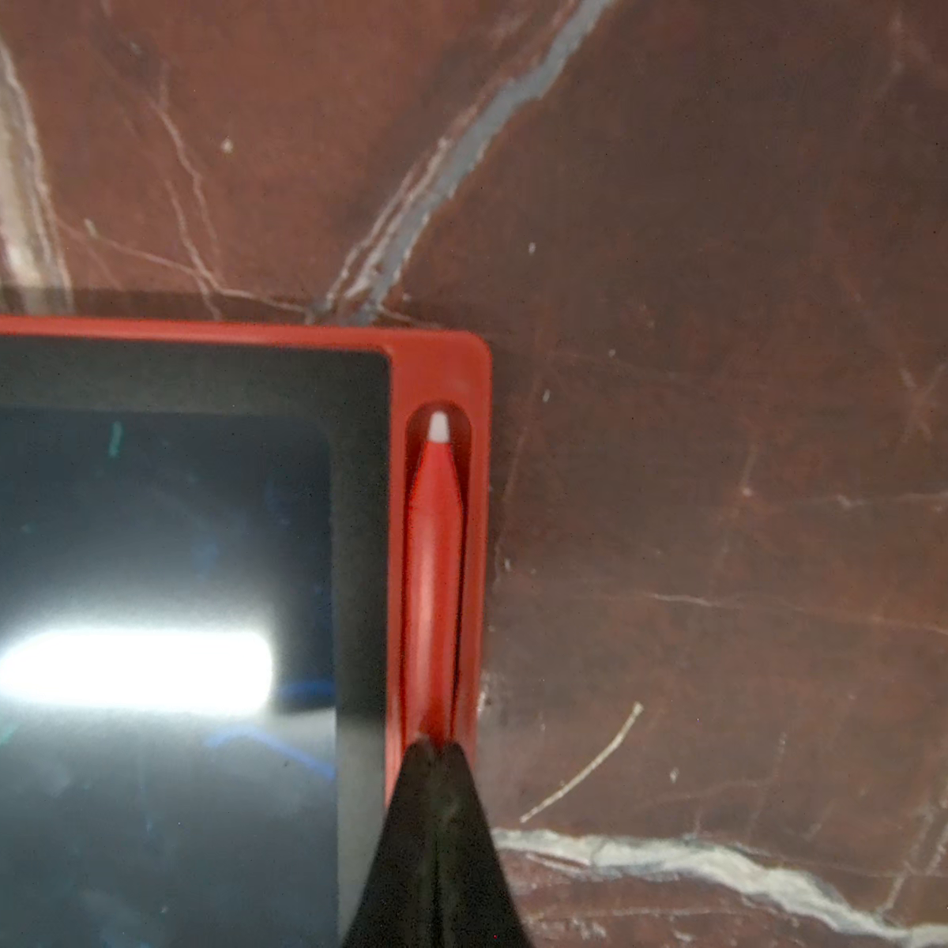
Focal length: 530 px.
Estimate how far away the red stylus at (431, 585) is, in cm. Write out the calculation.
True size ≈ 5.2 cm
Edge pixels: (424, 735), (440, 411)
Size in the image = √((440 - 424)² + (735 - 411)²) = 324 px
Depth = focal length × true size / size in the image = 530 × 5.2 / 324 = 8.5 cm
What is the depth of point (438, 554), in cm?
8.4
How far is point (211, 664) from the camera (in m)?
0.092
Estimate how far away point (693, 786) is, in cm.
10.9
